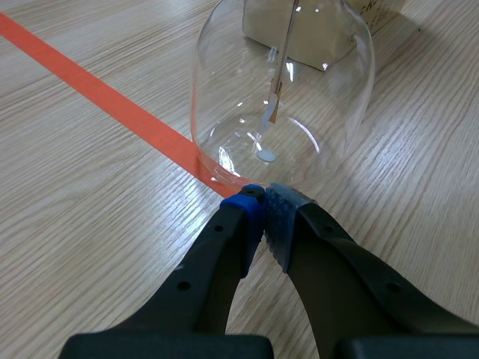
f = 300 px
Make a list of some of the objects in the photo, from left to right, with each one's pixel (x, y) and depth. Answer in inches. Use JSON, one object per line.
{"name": "red tape strip", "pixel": [168, 141], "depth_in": 7.7}
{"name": "beige box", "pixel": [322, 34], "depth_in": 9.3}

